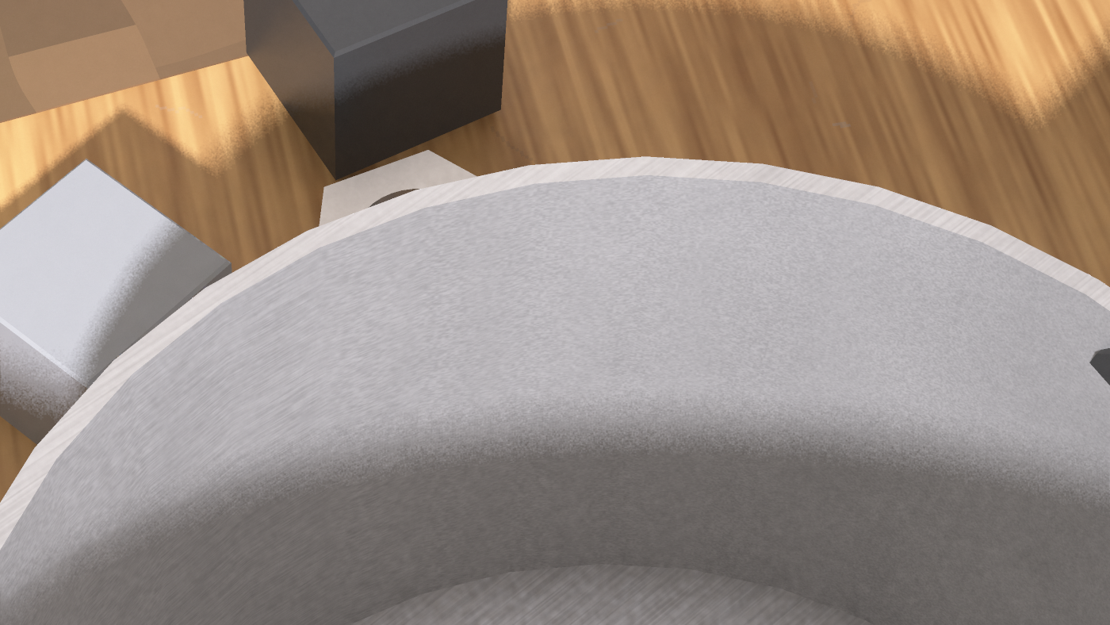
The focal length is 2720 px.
Please report the distance between the lens and the surface at (300,224). I need it in m.
0.452 m
How far does the camera sit from the surface at (419,126)? I need it in m.
0.459 m
How far away from the viewer does the surface at (1027,185) sit? I need it in m.
0.466 m
distance camera the surface at (582,153)
I need it in m.
0.465 m
What's the camera's distance to the surface at (321,12)? I need it in m.
0.437 m
between the surface at (708,11) and the surface at (571,610) which is further from camera
the surface at (708,11)
Please give distance of the surface at (571,610) from the surface at (1027,185). I need it in m.
0.118 m
How far is the surface at (300,224) to the surface at (708,11)? I need it in m.
0.087 m
